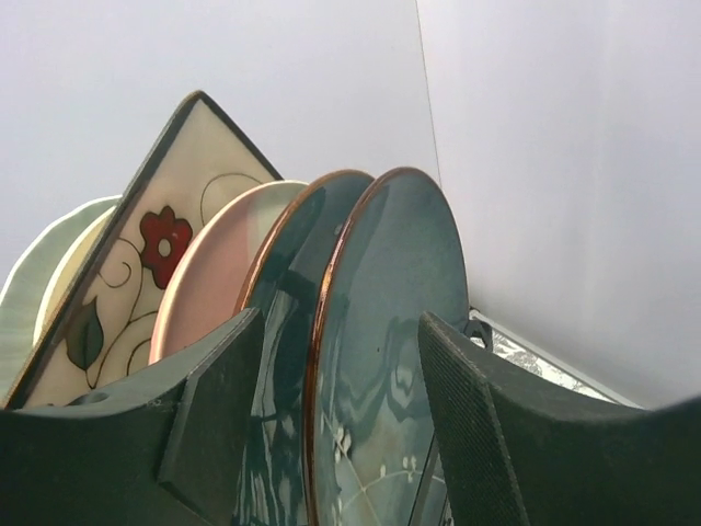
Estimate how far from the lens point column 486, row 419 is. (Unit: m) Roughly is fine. 0.08
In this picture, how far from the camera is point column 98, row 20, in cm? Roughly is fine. 38
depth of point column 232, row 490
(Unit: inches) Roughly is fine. 4
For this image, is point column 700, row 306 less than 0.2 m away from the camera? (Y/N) N.
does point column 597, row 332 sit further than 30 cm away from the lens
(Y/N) Y.
